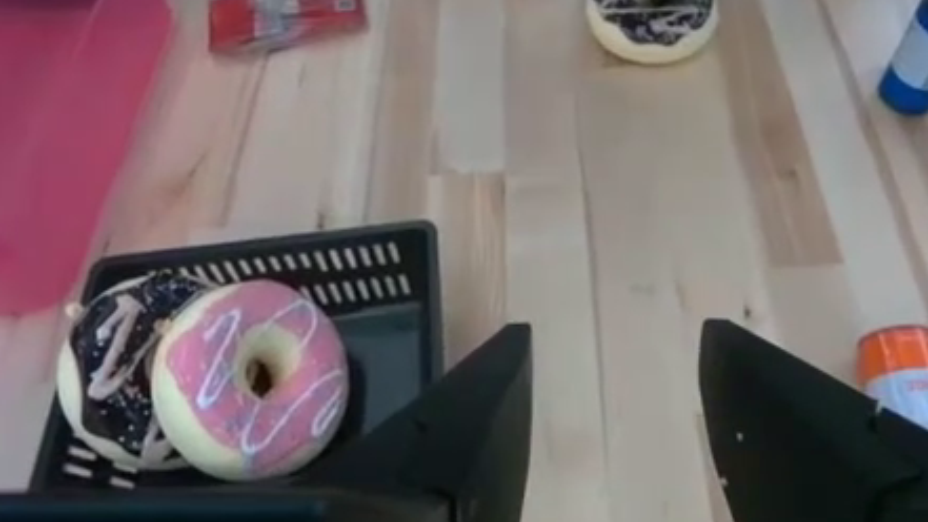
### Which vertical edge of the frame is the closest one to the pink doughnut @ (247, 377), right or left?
left

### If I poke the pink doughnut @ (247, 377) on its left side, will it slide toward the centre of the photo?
yes

